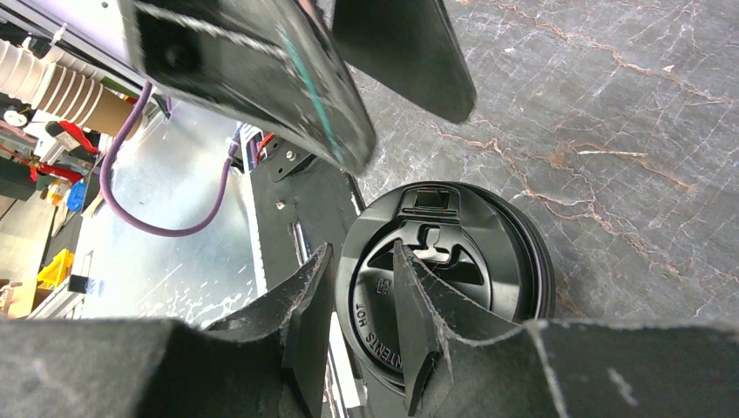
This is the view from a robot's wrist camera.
### Point <339, 144> or point <622, 78>, farther from camera?
Point <622, 78>

### Straight-line distance, point <23, 266> to point <589, 173>?
Approx. 504.3 centimetres

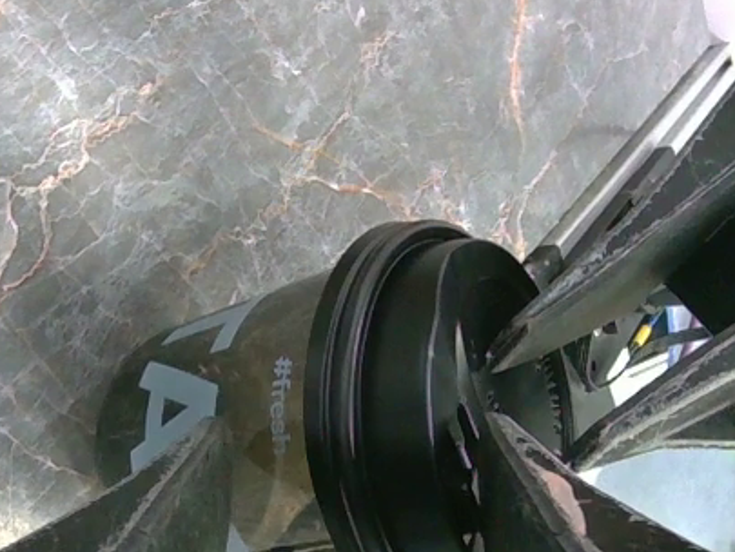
### Point <529, 369> or point <82, 120>, farther from camera?
Point <82, 120>

### Straight-line distance, point <710, 498> to point <666, 507>?
Approx. 9.8 centimetres

